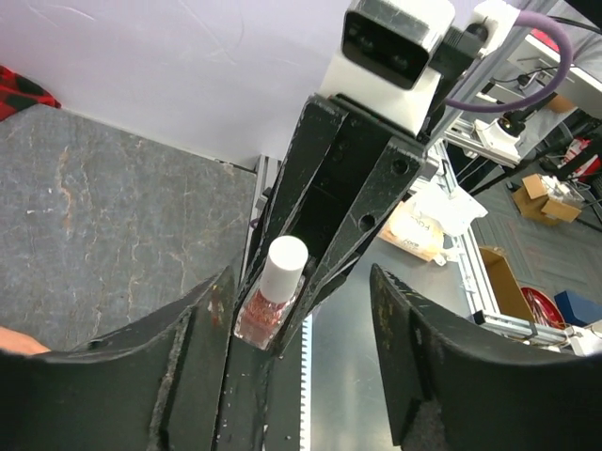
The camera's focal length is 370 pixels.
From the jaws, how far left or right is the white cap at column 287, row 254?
0.6 cm left
